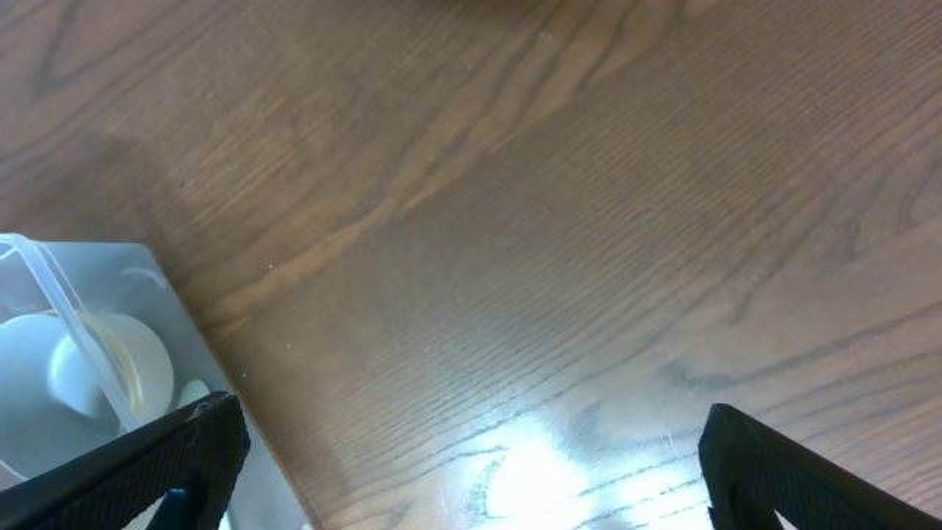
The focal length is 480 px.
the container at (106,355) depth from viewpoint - 11.0 inches.
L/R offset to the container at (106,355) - Left: 8.4 inches.
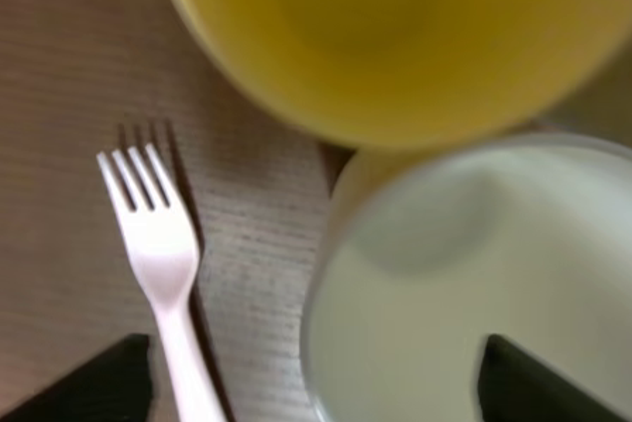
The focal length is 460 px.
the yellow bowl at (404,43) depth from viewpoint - 5.5 inches.
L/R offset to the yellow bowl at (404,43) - Right: 1.2 inches.
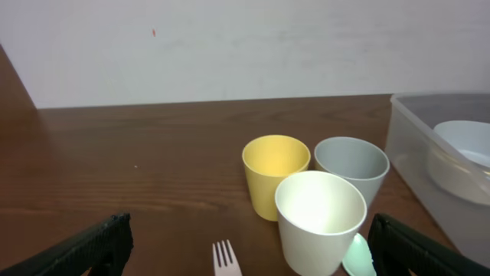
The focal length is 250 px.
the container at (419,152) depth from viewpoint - 11.6 inches.
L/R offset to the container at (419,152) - Right: 8.2 inches.
